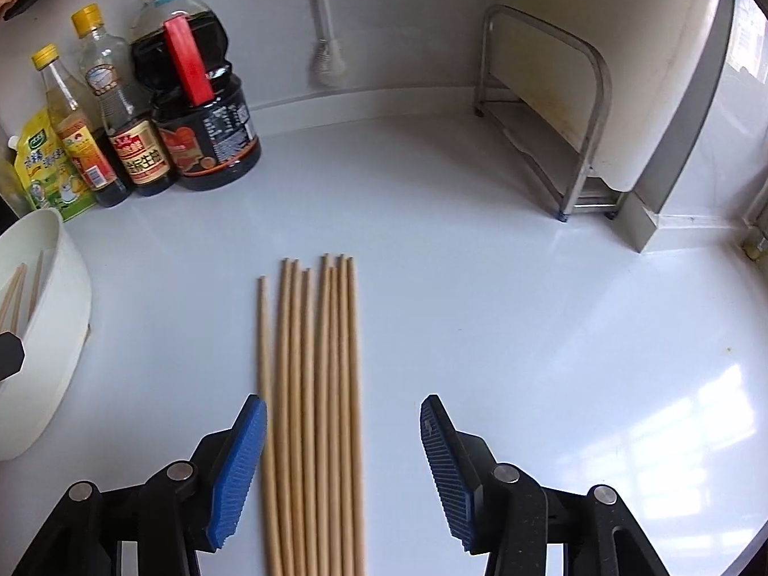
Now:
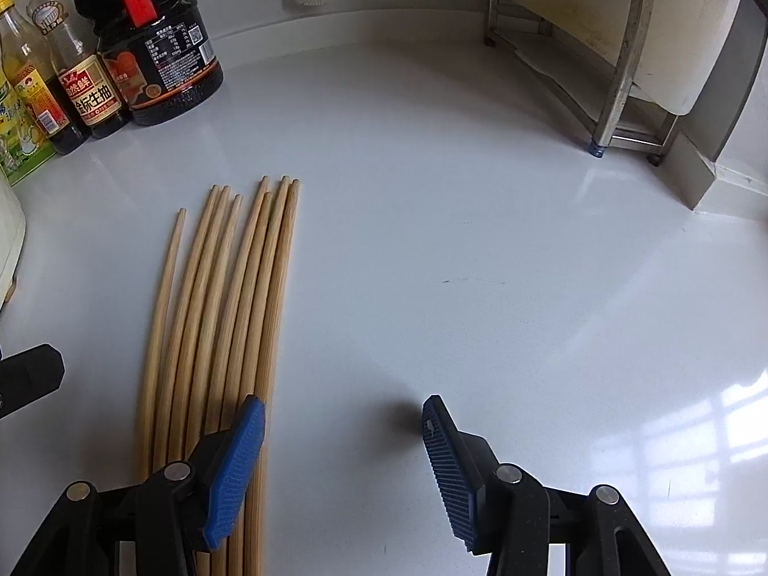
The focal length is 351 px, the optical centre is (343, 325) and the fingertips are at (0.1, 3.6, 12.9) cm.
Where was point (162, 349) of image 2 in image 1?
[272, 390]
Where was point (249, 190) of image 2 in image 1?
[316, 264]
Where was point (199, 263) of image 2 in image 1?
[290, 322]
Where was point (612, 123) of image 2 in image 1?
[575, 196]
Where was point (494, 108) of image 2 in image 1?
[485, 186]
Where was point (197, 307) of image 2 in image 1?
[296, 358]
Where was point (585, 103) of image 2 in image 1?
[555, 178]
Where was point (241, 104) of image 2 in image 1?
[278, 177]
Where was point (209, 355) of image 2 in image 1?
[312, 393]
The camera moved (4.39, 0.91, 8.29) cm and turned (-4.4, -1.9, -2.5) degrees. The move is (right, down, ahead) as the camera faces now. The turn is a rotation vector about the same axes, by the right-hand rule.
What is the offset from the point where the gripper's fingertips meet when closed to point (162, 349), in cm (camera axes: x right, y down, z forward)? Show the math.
Match in image 1: (272, 390)
Lens distortion: too large to triangulate
Depth by eye ≈ 15.0 cm
Right of the camera ≈ -8.6 cm
Down from the camera ≈ 1.1 cm
Offset = (right, down, depth) - fingertips = (-8.6, 1.1, 15.0) - (0.1, 3.6, 12.9) = (-8.7, -2.5, 2.1) cm
Would the fingertips close on that exact spot? no
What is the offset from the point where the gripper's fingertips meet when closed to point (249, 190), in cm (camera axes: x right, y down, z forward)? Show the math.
Match in image 1: (316, 264)
Lens distortion: too large to triangulate
Depth by eye ≈ 18.8 cm
Right of the camera ≈ -5.4 cm
Down from the camera ≈ -7.8 cm
Offset = (right, down, depth) - fingertips = (-5.4, -7.8, 18.8) - (0.1, 3.6, 12.9) = (-5.5, -11.4, 5.9) cm
Would the fingertips close on that exact spot? no
